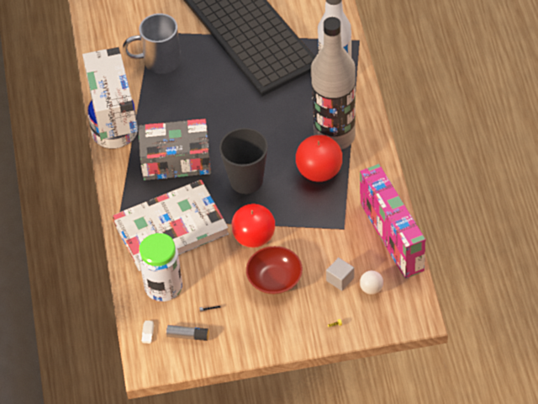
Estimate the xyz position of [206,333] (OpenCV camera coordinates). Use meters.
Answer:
(-0.105, 0.220, 3.031)

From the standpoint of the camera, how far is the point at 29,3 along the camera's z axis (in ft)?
14.979

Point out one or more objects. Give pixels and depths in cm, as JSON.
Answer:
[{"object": "bottle", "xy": [334, 87], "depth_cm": 312.8}, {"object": "box", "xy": [392, 220], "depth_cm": 305.6}]

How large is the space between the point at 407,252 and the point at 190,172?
1.467 feet

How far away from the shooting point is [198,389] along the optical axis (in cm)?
388.5

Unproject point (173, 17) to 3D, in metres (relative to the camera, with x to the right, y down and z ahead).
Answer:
(-0.183, -0.354, 3.479)

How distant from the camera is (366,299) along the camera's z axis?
121.31 inches

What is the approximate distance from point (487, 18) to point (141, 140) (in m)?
1.503

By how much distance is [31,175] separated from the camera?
4.245 metres

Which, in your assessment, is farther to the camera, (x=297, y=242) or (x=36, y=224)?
(x=36, y=224)

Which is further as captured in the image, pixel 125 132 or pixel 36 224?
pixel 36 224

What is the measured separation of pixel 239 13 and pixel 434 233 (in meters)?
0.885

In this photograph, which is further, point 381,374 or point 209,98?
point 381,374

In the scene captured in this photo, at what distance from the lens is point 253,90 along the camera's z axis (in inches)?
132.34

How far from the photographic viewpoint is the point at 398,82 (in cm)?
436.0

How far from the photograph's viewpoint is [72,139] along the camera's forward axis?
4.303 metres

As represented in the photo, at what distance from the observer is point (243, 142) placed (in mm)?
3207

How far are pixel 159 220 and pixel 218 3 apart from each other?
52.1 centimetres
